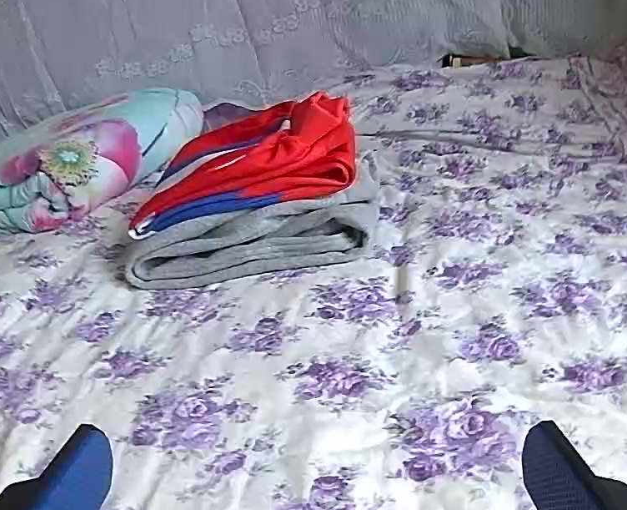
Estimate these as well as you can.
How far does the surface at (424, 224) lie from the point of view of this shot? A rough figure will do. Looking through the camera, the surface at (424, 224) is about 20 inches away.
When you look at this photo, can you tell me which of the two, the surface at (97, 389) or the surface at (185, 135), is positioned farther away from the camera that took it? In this photo, of the surface at (97, 389) and the surface at (185, 135), the more distant one is the surface at (185, 135).
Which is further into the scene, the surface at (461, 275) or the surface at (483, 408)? As for the surface at (461, 275) and the surface at (483, 408), the farther away is the surface at (461, 275).
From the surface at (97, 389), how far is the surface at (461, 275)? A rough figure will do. The actual distance between the surface at (97, 389) and the surface at (461, 275) is close to 12 inches.
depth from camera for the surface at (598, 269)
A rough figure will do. The estimated depth of the surface at (598, 269) from the camera is 15 inches.
